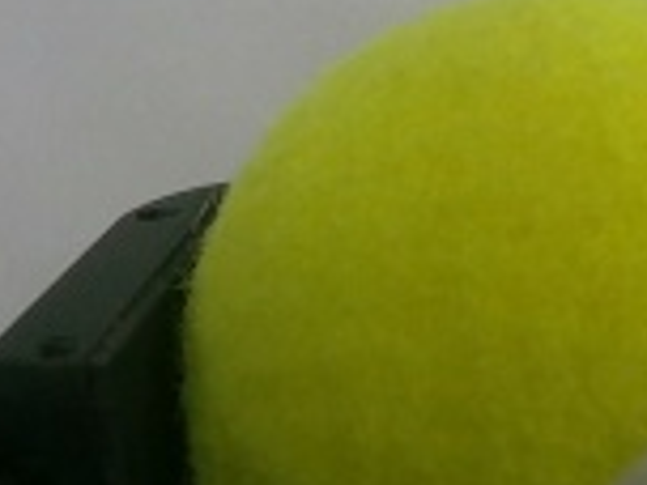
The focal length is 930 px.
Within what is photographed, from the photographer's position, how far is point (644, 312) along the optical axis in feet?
0.200

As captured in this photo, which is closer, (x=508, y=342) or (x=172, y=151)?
(x=508, y=342)

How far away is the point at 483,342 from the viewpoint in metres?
0.063

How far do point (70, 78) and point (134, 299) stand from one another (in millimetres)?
56

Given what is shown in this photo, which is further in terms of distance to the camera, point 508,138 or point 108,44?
point 108,44

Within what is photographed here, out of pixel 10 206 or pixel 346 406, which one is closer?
pixel 346 406

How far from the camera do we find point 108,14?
0.130 meters

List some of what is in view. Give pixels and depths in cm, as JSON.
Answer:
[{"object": "fuzzy yellow-green tennis ball", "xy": [589, 372], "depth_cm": 6.1}]

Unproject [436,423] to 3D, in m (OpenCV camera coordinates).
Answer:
(0.008, 0.013, 0.064)

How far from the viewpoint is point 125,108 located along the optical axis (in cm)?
12.9

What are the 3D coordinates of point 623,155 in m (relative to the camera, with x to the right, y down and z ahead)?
(0.022, -0.006, 0.065)

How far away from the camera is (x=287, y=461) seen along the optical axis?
7.1cm

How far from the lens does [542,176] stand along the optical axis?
2.60 inches

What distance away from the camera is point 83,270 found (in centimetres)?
9.1

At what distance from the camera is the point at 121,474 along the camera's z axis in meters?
0.077
